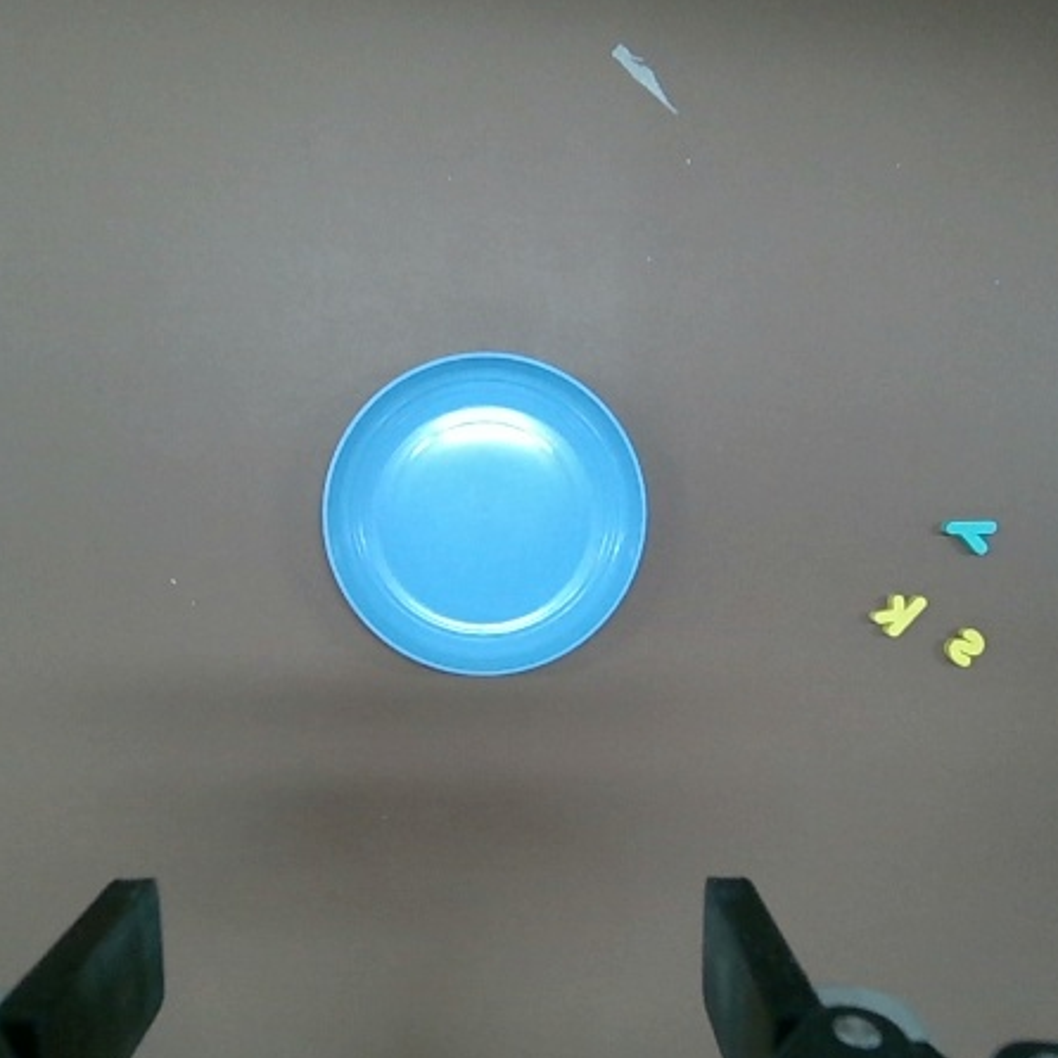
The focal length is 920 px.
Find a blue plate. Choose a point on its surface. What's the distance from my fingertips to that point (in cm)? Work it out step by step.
Where the fingertips would meet: pixel (436, 899), depth ≈ 16.4 cm
Blue plate: pixel (482, 499), depth ≈ 57.8 cm
Forward = object depth - fingertip depth = 57.8 - 16.4 = 41.4 cm
Right of the fingertips ≈ 0.3 cm
Down from the fingertips ≈ -9.5 cm
Distance = √(forward² + right² + down²) = √(41.4² + 0.3² + (-9.5)²) = 42.5 cm
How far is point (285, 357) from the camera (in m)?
0.570
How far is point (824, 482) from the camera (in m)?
0.599
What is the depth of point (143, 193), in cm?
55.6
